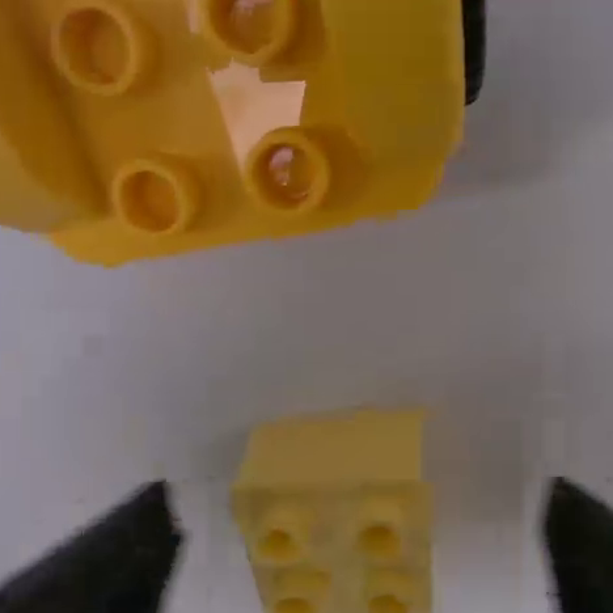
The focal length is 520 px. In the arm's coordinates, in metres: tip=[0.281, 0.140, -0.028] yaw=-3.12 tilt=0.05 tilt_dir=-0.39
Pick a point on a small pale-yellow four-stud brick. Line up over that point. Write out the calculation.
Small pale-yellow four-stud brick: at (335, 525)
Where the gripper would land: (360, 508)
Gap right in the picture ≈ -0.003 m
Gap up in the picture ≈ 0.008 m (measured in the arm's xy plane; from this camera angle, the point appears below the landing spot)
Picture right, in the arm's axes = (cos(yaw), sin(yaw)) = (cos(-3.12), sin(-3.12)) = (-1.000, -0.022)
Picture up, in the arm's axes = (-sin(yaw), cos(yaw)) = (0.022, -1.000)
Move = gap right × picture right + gap up × picture up = -0.003 × (-1.000, -0.022) + 0.008 × (0.022, -1.000) = (0.003, -0.008) m
Target = tip + move = (0.281, 0.140) + (0.003, -0.008) = (0.284, 0.132) m
Distance to move = √(0.003² + (-0.008)²) = 0.009 m
Lined up before moving (within 0.02 m)? 0.009 < 0.02, so yes
